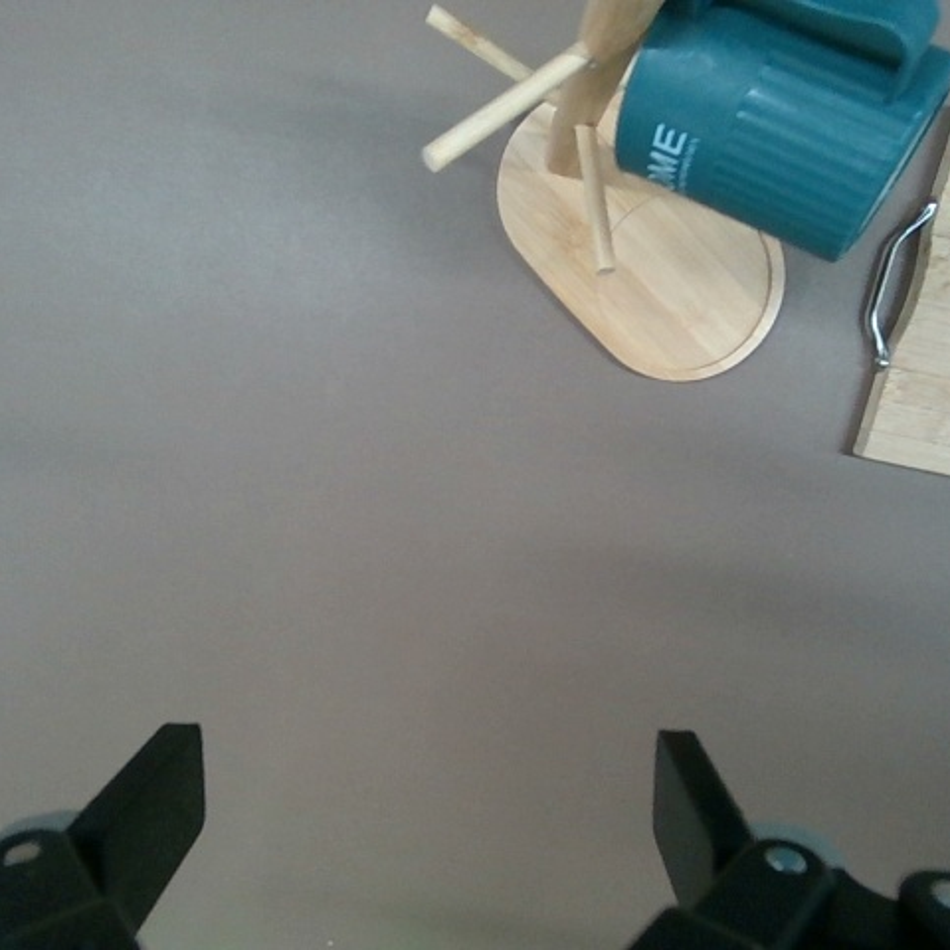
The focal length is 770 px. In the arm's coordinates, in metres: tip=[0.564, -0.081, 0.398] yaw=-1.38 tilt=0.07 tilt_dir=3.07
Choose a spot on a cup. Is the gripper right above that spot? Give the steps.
Cup: pixel (770, 119)
Spot straight below the gripper: (475, 480)
Offset right in the picture ≈ 0.112 m
Offset up in the picture ≈ 0.167 m
Picture right, in the arm's axes = (cos(yaw), sin(yaw)) = (cos(-1.38), sin(-1.38)) = (0.190, -0.982)
Picture up, in the arm's axes = (-sin(yaw), cos(yaw)) = (0.982, 0.190)
Move = offset right × picture right + offset up × picture up = 0.112 × (0.190, -0.982) + 0.167 × (0.982, 0.190) = (0.185, -0.078) m
New position = tip + move = (0.564, -0.081) + (0.185, -0.078) = (0.749, -0.159) m
Length of the move = √(0.185² + (-0.078)²) = 0.201 m
Lined up (within 0.02 m)? 0.201 ≥ 0.02, so no
